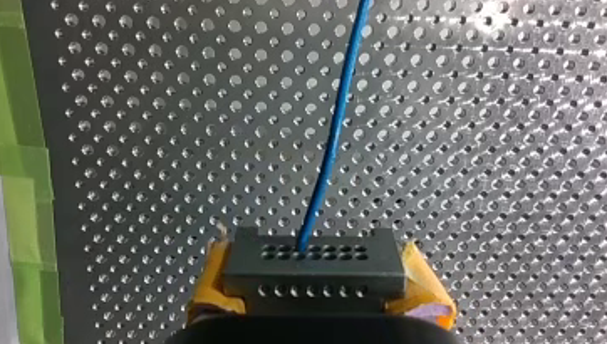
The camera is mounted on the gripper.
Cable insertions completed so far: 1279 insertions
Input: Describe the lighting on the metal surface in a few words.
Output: Bright, with shiny reflections at the upper right.
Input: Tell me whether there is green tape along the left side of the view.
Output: Yes, there is green tape along the left side.
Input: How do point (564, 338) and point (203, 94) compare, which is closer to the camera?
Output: point (203, 94)
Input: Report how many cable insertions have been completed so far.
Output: 1279 insertions
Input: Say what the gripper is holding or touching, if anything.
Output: The gripper appears to be holding a blue cable.
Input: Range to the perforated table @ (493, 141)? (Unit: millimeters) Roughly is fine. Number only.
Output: 418
